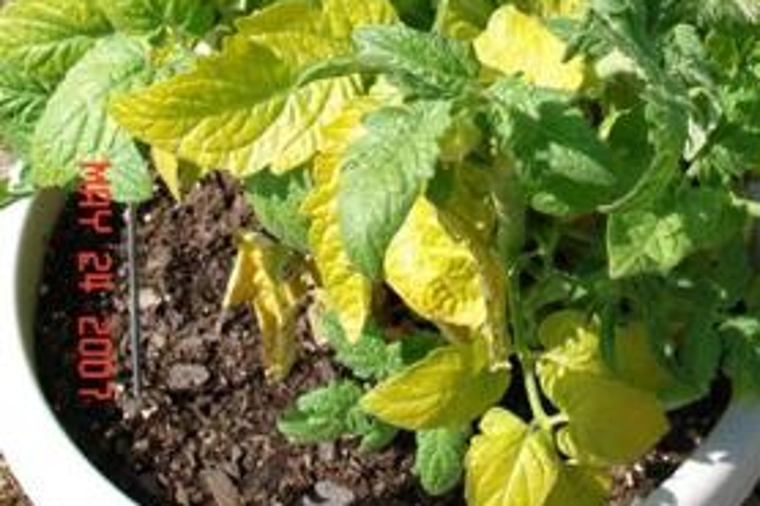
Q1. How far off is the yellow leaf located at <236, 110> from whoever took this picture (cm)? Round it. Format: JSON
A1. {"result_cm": 116}

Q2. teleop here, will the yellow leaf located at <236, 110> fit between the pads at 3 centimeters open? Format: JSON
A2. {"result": false}

